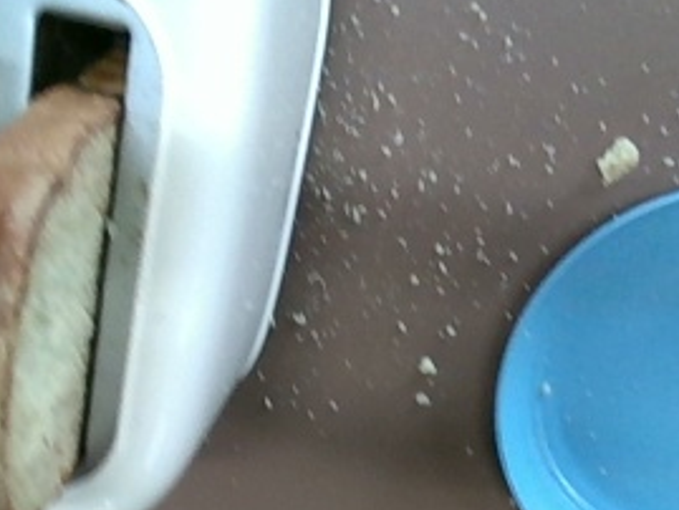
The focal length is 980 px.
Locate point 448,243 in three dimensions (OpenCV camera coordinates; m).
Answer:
(0.048, -0.004, 0.431)

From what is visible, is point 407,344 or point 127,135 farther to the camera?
point 407,344

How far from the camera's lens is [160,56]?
0.263 m

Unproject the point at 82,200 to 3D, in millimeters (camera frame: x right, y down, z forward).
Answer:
(-63, -13, 248)

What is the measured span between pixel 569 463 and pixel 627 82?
0.561 ft

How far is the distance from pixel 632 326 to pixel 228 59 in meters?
0.240

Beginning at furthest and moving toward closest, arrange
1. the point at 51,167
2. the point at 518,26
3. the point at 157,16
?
the point at 518,26, the point at 157,16, the point at 51,167

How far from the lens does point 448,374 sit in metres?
0.445

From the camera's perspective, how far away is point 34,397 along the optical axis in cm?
24.0

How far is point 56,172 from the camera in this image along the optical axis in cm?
22.7

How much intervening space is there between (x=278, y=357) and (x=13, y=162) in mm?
242

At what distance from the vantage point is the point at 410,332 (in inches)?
17.39

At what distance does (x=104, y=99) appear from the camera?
26.7 centimetres

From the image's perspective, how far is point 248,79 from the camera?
0.902ft

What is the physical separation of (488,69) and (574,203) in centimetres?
6.7

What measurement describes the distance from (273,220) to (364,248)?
81mm

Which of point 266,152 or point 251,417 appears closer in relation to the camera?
point 266,152

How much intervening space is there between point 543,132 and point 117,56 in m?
0.198

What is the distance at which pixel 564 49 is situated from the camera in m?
0.410

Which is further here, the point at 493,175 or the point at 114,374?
the point at 493,175

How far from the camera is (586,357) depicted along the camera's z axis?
43.2 centimetres

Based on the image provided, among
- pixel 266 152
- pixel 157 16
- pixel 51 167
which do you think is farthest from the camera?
pixel 266 152

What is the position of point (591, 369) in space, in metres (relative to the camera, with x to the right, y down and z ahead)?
(0.114, 0.052, 0.434)
